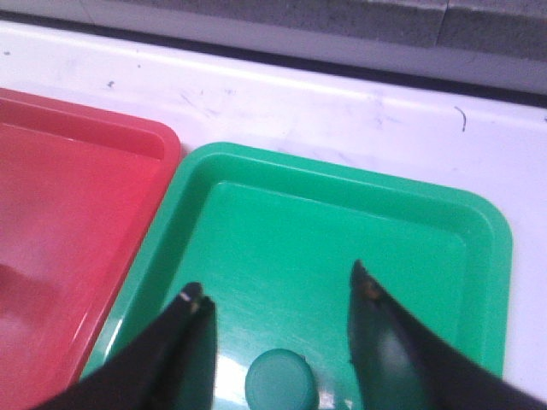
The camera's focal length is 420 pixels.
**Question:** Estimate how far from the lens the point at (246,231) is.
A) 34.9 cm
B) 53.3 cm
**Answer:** A

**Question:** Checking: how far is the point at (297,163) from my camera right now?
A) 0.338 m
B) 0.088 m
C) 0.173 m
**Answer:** A

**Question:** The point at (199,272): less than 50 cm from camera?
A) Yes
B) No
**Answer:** A

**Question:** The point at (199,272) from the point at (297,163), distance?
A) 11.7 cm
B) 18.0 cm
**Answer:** A

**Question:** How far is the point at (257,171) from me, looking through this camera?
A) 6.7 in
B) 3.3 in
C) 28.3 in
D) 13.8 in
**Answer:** D

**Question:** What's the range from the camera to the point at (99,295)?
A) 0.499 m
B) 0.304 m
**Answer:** B

